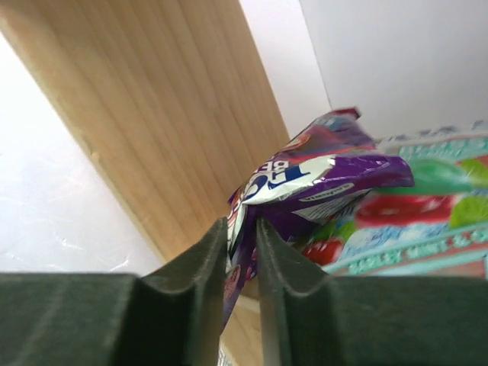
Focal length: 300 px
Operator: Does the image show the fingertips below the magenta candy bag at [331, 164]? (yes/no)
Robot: yes
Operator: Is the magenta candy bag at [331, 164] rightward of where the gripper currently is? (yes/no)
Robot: yes
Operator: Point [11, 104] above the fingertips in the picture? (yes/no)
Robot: yes
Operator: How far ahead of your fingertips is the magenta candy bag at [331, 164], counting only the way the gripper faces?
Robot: 1.1 cm
